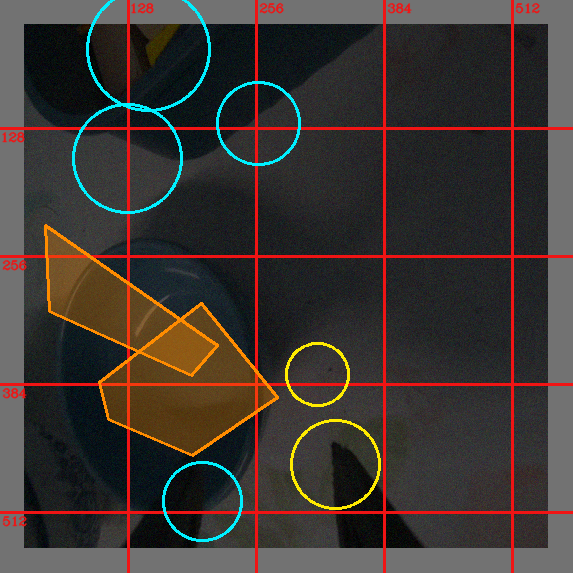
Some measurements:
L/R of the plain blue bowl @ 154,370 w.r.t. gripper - left
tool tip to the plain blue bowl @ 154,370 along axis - 0.08m
